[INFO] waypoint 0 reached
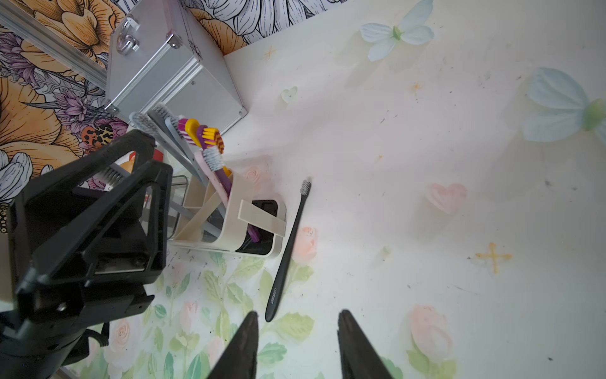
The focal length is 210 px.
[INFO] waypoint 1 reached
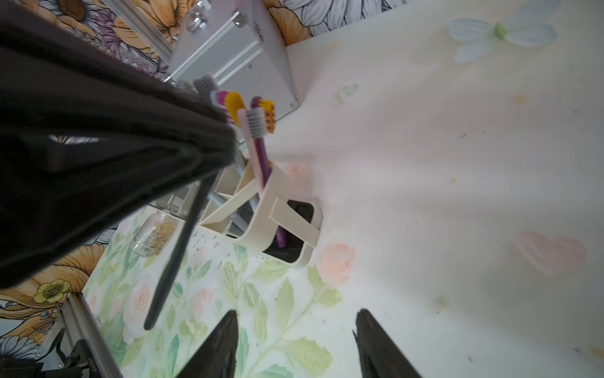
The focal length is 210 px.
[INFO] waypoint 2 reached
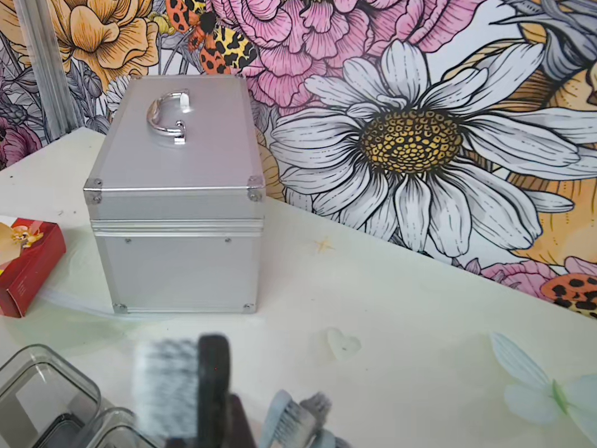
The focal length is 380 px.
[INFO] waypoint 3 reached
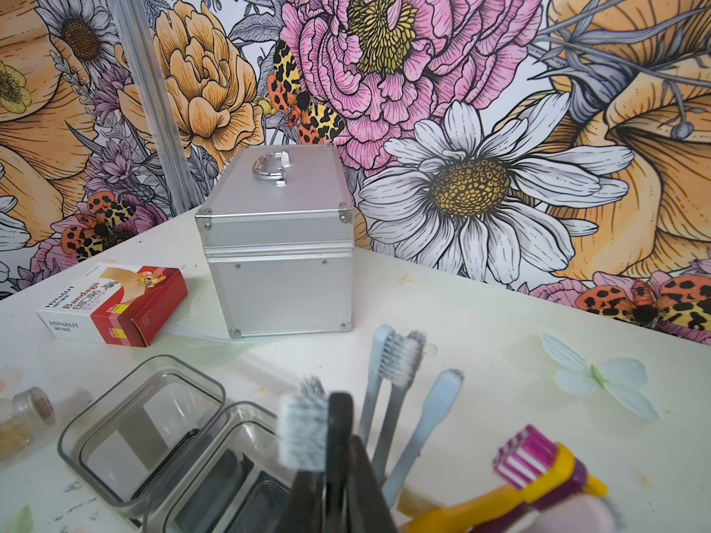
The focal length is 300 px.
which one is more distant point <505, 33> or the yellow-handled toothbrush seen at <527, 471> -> Point <505, 33>
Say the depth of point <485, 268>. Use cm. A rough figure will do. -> 50 centimeters
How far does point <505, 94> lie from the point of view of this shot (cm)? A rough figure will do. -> 38 centimeters
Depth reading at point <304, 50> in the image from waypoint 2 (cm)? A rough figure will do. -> 45 centimeters
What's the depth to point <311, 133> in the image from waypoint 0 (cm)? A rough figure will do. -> 35 centimeters
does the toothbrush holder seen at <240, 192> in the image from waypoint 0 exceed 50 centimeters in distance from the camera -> No
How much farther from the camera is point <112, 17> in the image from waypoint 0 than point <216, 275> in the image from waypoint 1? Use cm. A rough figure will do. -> 16 centimeters
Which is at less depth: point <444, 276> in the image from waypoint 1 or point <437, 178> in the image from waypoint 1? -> Point <444, 276> in the image from waypoint 1
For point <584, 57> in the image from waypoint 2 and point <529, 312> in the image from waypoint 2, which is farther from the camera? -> Point <529, 312> in the image from waypoint 2
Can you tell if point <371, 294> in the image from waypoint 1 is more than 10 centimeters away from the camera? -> Yes
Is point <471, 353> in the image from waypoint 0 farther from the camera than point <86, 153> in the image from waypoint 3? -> No
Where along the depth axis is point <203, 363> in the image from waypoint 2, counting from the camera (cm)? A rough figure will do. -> 9 centimeters
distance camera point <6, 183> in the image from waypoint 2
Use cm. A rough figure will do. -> 51 centimeters
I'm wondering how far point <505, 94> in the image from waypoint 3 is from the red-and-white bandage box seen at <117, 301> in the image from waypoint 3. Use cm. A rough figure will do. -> 53 centimeters
